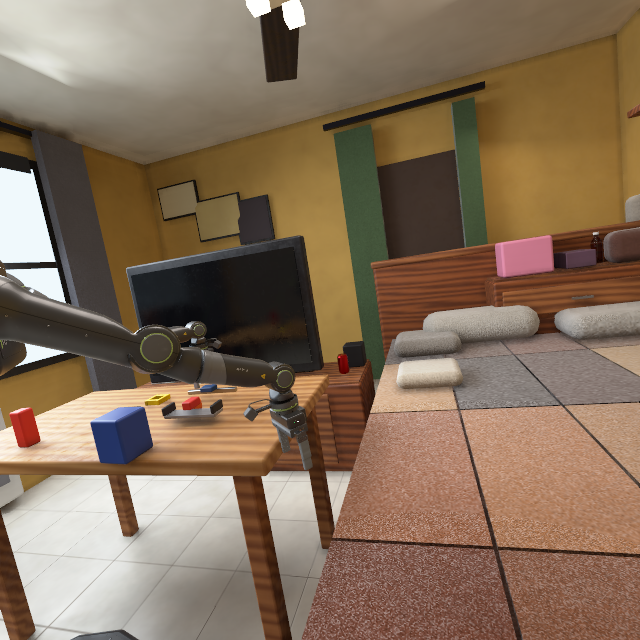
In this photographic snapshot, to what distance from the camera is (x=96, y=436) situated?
1027 mm

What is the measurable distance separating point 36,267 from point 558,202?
4.34m

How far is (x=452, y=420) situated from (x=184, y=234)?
370.0 centimetres

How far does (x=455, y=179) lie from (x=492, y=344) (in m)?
1.71

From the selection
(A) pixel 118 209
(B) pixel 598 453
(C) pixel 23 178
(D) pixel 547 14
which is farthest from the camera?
(A) pixel 118 209

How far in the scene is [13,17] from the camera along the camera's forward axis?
1.84m

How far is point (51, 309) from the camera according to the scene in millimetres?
625

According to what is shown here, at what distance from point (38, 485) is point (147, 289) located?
5.546 feet

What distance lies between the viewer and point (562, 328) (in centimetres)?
233.8

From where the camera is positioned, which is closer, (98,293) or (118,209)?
(98,293)

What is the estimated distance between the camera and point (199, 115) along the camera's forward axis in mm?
3187

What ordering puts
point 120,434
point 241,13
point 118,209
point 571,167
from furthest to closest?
1. point 118,209
2. point 571,167
3. point 241,13
4. point 120,434

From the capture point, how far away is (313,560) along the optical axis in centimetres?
157.9

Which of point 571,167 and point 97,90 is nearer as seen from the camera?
point 97,90

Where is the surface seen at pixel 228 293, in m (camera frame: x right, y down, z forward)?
(-0.571, -0.165, 2.285)

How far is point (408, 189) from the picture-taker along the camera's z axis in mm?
3449

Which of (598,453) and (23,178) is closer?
(598,453)

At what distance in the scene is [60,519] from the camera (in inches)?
86.19

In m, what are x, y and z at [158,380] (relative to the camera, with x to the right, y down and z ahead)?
(-1.125, 0.422, 2.553)

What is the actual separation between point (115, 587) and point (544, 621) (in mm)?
1731

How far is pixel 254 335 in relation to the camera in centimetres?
228.8

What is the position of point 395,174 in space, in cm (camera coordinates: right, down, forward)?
(71.2, -137.2, 345.5)

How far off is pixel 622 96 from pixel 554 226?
1066 millimetres
